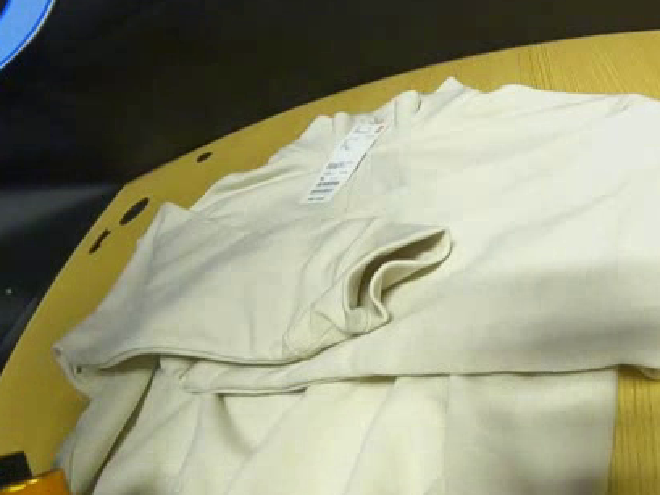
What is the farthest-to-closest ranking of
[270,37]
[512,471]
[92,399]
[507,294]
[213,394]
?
[270,37] → [92,399] → [213,394] → [507,294] → [512,471]

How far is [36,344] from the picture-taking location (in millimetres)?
589

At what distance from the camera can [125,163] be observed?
0.798m

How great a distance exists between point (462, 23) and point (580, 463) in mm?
550

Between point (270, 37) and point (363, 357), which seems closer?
point (363, 357)

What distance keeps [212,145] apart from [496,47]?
0.417m

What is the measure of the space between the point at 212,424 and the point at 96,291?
375 millimetres

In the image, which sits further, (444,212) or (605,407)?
(444,212)

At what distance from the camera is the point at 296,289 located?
32.6cm

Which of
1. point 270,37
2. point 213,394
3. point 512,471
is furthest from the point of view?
point 270,37

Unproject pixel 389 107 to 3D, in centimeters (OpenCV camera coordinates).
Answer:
(5.3, -16.8, 52.2)

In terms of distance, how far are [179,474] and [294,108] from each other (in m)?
0.565

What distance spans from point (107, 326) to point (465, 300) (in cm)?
34.0

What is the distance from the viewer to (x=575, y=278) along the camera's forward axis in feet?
0.711

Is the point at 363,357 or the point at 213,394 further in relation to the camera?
the point at 213,394

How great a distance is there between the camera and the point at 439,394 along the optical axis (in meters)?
0.215

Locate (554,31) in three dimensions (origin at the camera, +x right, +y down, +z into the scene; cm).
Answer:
(23.3, -30.8, 52.6)

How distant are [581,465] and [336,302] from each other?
15.0 centimetres

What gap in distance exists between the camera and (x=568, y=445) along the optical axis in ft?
0.553

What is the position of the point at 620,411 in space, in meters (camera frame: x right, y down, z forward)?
(0.118, 0.074, 0.177)

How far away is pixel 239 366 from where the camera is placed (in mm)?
305

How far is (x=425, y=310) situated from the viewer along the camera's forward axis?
0.811 ft

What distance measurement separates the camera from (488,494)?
0.167 metres
